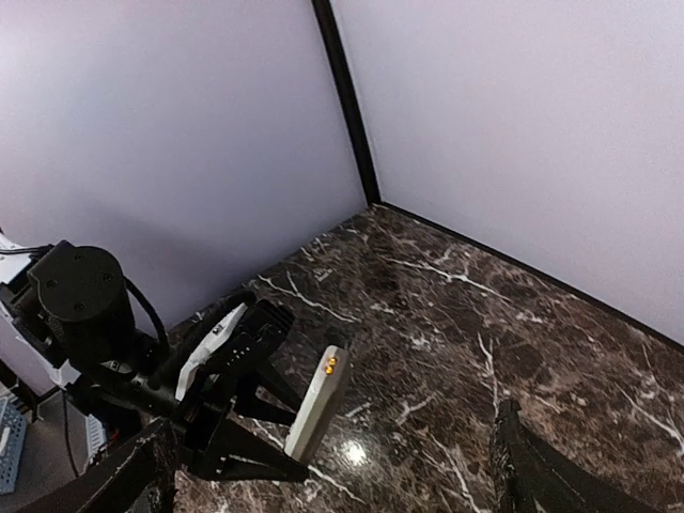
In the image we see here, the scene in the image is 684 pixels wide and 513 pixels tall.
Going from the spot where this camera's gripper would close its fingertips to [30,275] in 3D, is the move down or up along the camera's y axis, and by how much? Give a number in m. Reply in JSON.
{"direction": "up", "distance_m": 0.041}

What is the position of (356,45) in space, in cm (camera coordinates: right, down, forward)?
(5.4, -46.2, 70.6)

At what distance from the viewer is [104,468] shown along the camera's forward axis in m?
0.062

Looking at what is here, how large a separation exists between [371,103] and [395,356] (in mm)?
556

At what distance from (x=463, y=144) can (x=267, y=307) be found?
55.2cm

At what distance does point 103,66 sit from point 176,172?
0.261 metres

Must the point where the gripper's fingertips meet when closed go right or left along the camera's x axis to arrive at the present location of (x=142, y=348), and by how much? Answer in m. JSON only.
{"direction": "left", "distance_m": 0.138}

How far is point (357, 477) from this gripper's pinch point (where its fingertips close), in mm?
381

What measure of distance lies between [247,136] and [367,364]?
516mm

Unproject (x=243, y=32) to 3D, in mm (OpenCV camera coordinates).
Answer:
(-180, -457, 634)

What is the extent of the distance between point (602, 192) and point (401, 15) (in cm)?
45.5

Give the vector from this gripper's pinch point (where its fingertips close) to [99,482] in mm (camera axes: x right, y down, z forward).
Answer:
(-50, -4, -37)

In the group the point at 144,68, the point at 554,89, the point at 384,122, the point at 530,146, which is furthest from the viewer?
the point at 384,122

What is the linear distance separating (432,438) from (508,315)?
238 millimetres

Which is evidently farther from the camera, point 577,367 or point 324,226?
point 324,226

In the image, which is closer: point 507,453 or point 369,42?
point 507,453

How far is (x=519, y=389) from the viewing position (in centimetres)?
43.0

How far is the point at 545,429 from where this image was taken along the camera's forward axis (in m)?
0.374

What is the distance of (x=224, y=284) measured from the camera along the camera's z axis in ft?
2.690

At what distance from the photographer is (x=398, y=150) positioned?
0.795 metres

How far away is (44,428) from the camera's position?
0.562m

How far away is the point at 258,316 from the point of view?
0.650ft

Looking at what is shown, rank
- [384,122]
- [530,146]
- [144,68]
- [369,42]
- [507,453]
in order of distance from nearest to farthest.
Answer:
[507,453] < [530,146] < [144,68] < [369,42] < [384,122]

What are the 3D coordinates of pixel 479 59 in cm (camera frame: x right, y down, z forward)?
(23.2, -31.2, 48.7)

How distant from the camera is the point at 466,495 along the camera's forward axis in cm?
34.5

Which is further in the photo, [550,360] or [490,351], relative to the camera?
[490,351]

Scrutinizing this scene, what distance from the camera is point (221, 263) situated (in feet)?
2.622
